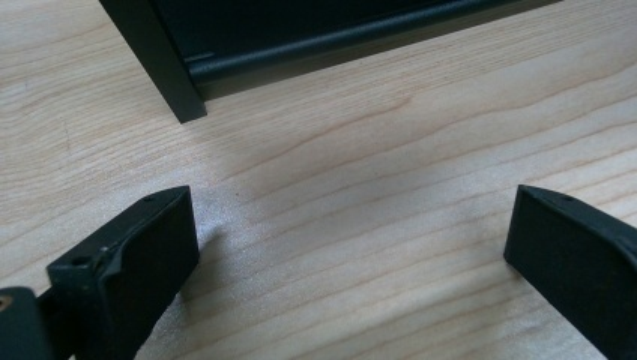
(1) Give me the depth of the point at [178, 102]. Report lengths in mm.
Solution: 109 mm
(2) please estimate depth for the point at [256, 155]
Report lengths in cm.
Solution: 11.3 cm
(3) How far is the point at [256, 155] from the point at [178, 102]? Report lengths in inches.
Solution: 1.2 in
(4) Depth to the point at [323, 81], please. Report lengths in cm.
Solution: 12.9 cm
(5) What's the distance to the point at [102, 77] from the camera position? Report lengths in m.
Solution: 0.129 m
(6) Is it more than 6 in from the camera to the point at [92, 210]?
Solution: Nope
